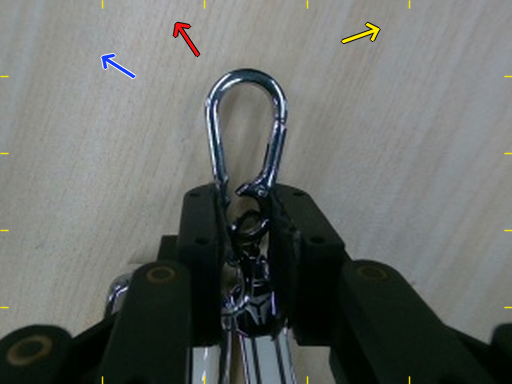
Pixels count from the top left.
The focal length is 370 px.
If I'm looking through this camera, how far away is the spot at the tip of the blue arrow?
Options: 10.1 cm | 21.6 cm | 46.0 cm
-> 10.1 cm
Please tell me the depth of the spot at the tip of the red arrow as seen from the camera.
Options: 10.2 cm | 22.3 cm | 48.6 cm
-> 10.2 cm
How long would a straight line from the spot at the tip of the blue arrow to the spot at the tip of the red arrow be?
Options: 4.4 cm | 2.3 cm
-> 2.3 cm
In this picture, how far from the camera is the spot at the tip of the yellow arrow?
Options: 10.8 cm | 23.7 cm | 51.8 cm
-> 10.8 cm
